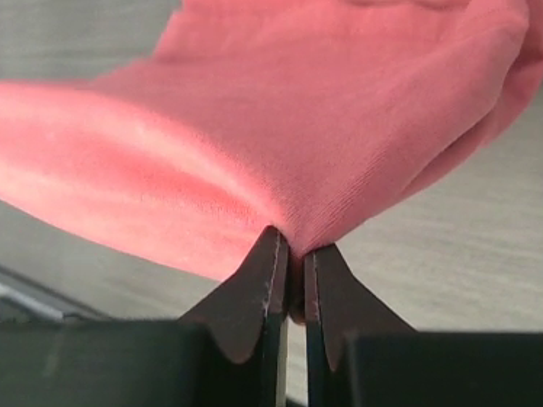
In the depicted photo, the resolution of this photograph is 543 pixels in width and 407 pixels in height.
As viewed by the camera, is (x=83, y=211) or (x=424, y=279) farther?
(x=424, y=279)

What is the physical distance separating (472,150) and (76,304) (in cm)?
44.1

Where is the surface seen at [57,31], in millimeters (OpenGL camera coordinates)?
(-186, 150, -498)

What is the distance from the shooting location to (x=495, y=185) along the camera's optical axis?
270 millimetres

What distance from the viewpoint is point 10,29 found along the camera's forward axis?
1.806 ft

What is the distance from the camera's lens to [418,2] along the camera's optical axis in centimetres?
27.1

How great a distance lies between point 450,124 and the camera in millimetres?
189

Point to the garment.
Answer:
(321, 114)

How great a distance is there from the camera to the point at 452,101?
19.5cm

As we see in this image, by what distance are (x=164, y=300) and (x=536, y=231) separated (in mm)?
298

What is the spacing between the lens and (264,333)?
8.7 centimetres

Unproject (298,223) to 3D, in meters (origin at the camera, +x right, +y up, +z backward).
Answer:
(0.006, -0.004, -0.131)

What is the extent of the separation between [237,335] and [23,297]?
0.599 metres

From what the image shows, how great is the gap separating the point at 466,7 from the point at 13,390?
0.844ft

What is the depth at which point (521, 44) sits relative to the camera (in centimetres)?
24.1

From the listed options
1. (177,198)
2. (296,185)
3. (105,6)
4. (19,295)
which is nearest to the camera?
(296,185)

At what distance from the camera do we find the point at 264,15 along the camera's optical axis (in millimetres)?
334

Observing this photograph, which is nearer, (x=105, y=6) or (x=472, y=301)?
(x=472, y=301)
